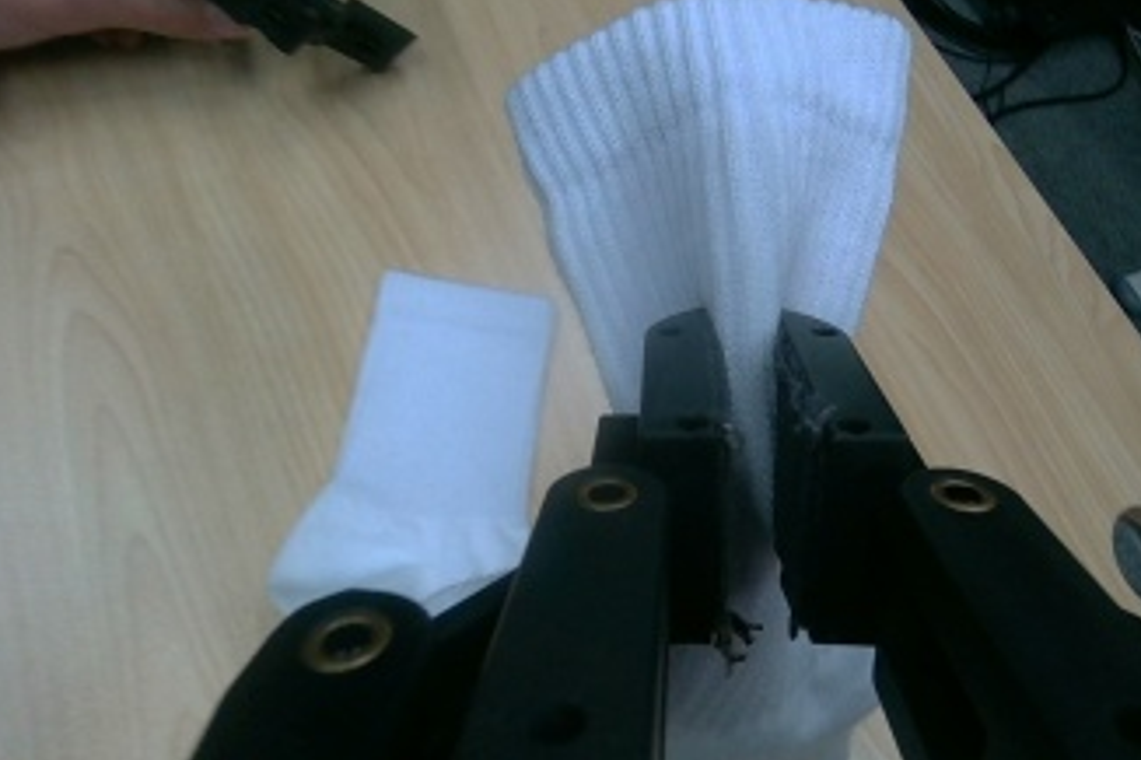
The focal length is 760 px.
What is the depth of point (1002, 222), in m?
0.438
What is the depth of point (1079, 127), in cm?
142.9
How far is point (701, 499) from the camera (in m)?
0.077
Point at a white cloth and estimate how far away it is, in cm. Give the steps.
Location: (414, 527)
Edges: (348, 430), (525, 498)
Apparent span = √((525 - 348)² + (498 - 430)²) = 190 px
Physical span ≈ 7.1 cm
Distance = focal length × physical span / apparent span = 760 × 7.1 / 190 = 28.4 cm
